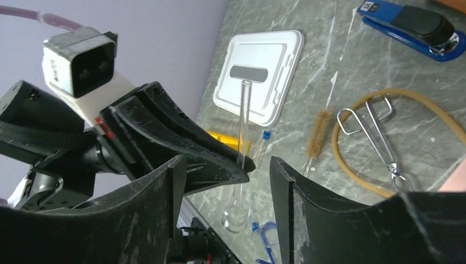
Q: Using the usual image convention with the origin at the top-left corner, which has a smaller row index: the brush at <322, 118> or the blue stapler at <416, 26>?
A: the blue stapler
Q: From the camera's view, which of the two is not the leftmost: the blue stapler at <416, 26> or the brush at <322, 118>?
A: the blue stapler
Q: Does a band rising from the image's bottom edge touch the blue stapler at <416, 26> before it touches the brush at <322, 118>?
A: no
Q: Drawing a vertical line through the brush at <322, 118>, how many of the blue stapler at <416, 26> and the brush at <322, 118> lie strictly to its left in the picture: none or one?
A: none
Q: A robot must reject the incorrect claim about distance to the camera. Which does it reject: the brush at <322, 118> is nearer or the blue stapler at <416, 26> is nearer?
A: the brush is nearer
